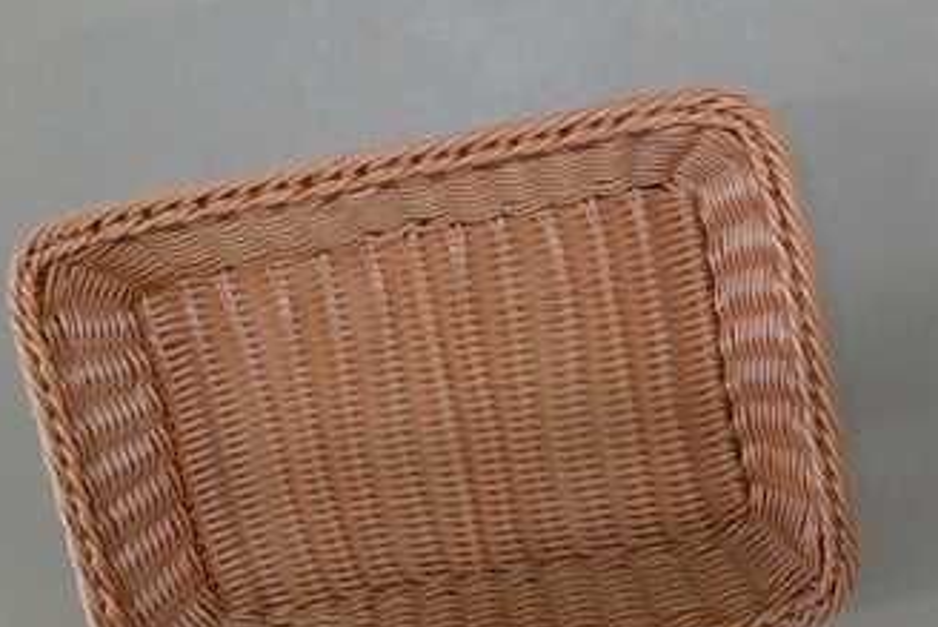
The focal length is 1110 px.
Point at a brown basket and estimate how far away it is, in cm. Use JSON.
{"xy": [447, 416], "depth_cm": 54.0}
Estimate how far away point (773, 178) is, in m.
0.461
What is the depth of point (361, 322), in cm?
53.4
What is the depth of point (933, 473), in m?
0.542
